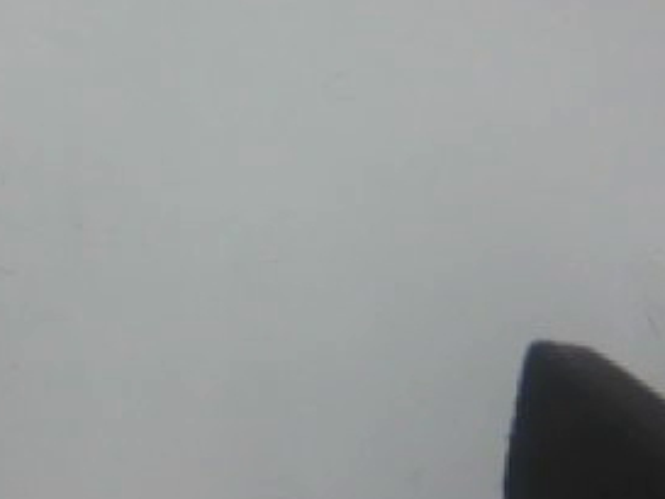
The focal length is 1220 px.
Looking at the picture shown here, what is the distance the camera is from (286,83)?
494 mm

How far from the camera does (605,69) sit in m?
0.528

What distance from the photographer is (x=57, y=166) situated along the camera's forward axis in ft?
1.479

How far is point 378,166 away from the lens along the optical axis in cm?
47.5

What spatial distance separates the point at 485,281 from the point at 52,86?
0.600 ft

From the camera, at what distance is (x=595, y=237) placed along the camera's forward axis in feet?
1.549

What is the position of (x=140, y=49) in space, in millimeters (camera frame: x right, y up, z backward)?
(-79, 82, -494)

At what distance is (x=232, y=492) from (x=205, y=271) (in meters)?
0.083

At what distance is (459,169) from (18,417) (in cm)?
19.5

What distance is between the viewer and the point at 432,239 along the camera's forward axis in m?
0.459

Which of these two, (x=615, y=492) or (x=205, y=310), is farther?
(x=205, y=310)

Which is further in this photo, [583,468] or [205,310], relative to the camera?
[205,310]

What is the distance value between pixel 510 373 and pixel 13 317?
0.555 feet

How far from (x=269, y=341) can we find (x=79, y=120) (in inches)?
4.74

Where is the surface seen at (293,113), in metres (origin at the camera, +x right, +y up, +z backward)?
(-0.015, 0.054, -0.486)

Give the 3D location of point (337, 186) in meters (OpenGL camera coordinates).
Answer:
(0.002, 0.024, -0.467)

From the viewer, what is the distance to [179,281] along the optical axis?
429mm

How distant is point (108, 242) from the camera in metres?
0.435

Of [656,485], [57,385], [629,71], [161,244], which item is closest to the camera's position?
[656,485]

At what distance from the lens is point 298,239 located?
448 millimetres

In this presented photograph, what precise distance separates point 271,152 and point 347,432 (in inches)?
4.67

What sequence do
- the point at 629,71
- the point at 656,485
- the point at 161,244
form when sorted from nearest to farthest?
the point at 656,485, the point at 161,244, the point at 629,71

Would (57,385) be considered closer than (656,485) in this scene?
No
